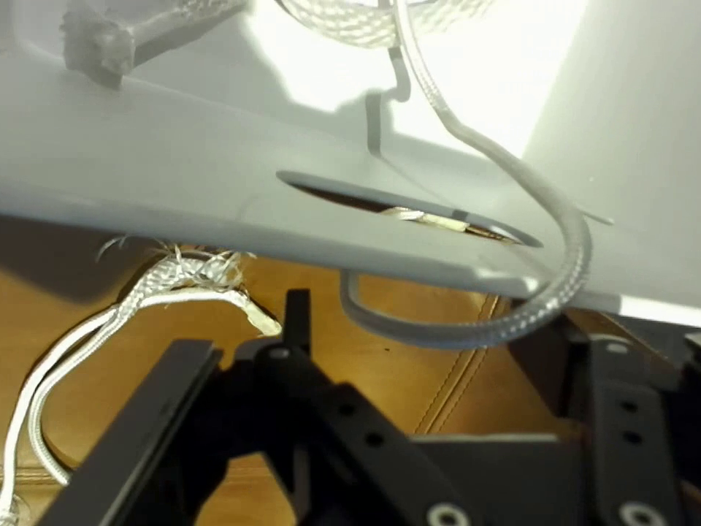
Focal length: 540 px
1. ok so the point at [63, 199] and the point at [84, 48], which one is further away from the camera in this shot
the point at [84, 48]
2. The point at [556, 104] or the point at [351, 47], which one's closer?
the point at [351, 47]
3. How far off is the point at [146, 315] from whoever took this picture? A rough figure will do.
285 millimetres
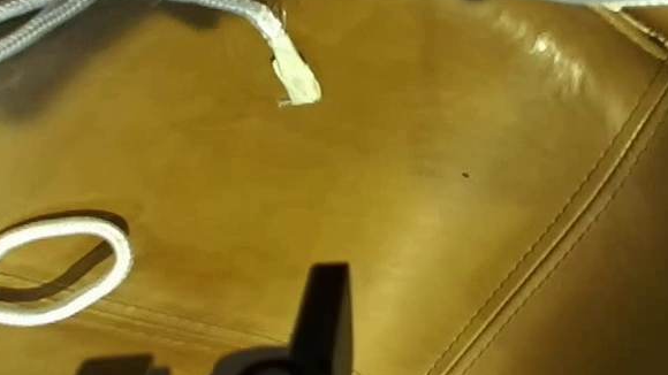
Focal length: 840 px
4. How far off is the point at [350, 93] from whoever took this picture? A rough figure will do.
328 millimetres
